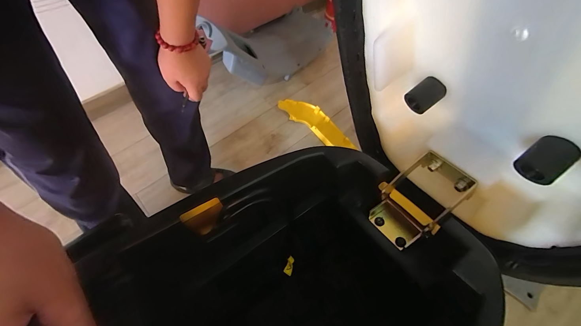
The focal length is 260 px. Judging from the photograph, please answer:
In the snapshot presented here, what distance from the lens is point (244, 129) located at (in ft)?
3.337

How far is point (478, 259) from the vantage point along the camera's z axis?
0.197 meters

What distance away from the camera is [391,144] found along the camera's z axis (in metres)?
0.312

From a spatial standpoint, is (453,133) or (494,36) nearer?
(494,36)

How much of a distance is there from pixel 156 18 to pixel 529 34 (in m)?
0.458

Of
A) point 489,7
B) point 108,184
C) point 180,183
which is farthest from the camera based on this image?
point 180,183

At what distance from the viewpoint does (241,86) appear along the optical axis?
1.119 meters

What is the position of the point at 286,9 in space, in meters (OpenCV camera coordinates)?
(-0.020, -0.744, 1.251)

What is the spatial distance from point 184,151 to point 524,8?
0.679 m

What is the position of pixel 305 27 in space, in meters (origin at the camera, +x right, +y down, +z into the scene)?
(0.069, -0.635, 1.204)

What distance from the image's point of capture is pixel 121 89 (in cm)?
110.3

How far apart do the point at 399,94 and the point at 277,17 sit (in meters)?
1.180

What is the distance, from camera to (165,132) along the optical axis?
2.079 ft

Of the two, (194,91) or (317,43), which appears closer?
(194,91)

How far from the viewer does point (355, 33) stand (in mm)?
242

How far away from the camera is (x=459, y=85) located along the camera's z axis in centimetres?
22.6

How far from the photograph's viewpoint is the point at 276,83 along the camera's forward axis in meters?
1.121

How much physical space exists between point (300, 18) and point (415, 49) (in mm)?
1149

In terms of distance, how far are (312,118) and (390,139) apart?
0.730 m

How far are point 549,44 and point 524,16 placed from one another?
0.066 ft

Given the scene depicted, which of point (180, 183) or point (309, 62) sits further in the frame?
point (309, 62)

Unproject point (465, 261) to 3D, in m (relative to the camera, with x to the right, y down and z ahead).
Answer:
(0.133, 0.075, 0.197)

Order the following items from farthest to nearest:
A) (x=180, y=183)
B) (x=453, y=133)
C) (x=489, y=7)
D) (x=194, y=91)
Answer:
(x=180, y=183)
(x=194, y=91)
(x=453, y=133)
(x=489, y=7)
